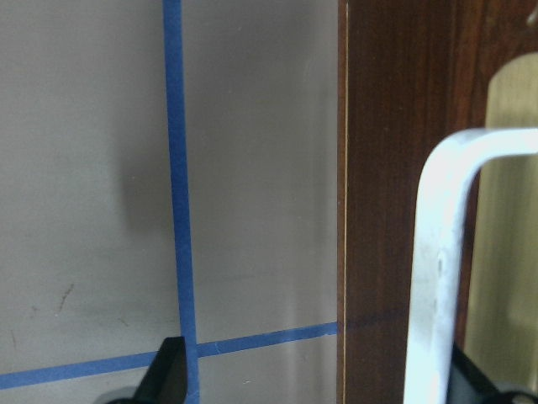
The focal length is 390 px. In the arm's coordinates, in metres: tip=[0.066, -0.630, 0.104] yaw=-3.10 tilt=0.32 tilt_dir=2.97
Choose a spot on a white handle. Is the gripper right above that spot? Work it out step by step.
White handle: pixel (452, 164)
Going straight down, the gripper lands at: (240, 262)
Offset right in the picture ~ 0.046 m
Offset up in the picture ~ 0.073 m
Picture right, in the arm's axes = (cos(yaw), sin(yaw)) = (cos(-3.10), sin(-3.10)) = (-0.999, -0.042)
Picture up, in the arm's axes = (-sin(yaw), cos(yaw)) = (0.042, -0.999)
Move = offset right * picture right + offset up * picture up = 0.046 * (-0.999, -0.042) + 0.073 * (0.042, -0.999) = (-0.043, -0.075) m
New position = tip + move = (0.066, -0.630) + (-0.043, -0.075) = (0.023, -0.705) m
Distance to move = sqrt((-0.043)**2 + (-0.075)**2) = 0.086 m
Lined up (within 0.02 m)? 0.086 >= 0.02, so no
